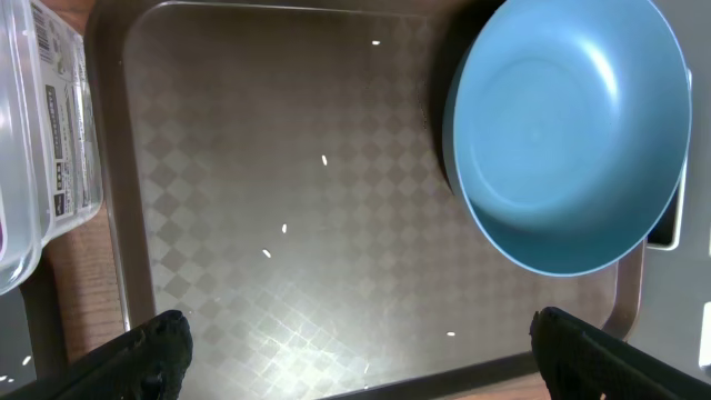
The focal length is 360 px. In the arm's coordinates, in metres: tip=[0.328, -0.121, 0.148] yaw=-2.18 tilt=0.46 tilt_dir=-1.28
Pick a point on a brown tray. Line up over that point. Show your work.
Brown tray: at (270, 112)
Going straight down, the gripper lands at: (288, 227)
Offset right in the image ≈ -0.011 m
Offset up in the image ≈ 0.075 m
Image right, in the arm's axes = (cos(yaw), sin(yaw)) = (cos(-2.18), sin(-2.18)) = (-0.572, -0.820)
Image up, in the arm's axes = (-sin(yaw), cos(yaw)) = (0.820, -0.572)
Move = offset right * image right + offset up * image up = -0.011 * (-0.572, -0.820) + 0.075 * (0.820, -0.572) = (0.068, -0.034) m
Goal = tip + move = (0.328, -0.121) + (0.068, -0.034) = (0.396, -0.155) m
Length of the move = sqrt(0.068^2 + (-0.034)^2) = 0.076 m
Lined up before moving (within 0.02 m)? 0.076 >= 0.02, so no
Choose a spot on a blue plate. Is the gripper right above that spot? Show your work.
Blue plate: at (569, 118)
Going straight down, the gripper lands at: (288, 227)
Offset right in the image ≈ 0.227 m
Offset up in the image ≈ 0.083 m
Image right, in the arm's axes = (cos(yaw), sin(yaw)) = (cos(-2.18), sin(-2.18)) = (-0.572, -0.820)
Image up, in the arm's axes = (-sin(yaw), cos(yaw)) = (0.820, -0.572)
Move = offset right * image right + offset up * image up = 0.227 * (-0.572, -0.820) + 0.083 * (0.820, -0.572) = (-0.062, -0.234) m
Goal = tip + move = (0.328, -0.121) + (-0.062, -0.234) = (0.266, -0.355) m
Length of the move = sqrt((-0.062)^2 + (-0.234)^2) = 0.242 m
Lined up (within 0.02 m)? 0.242 >= 0.02, so no
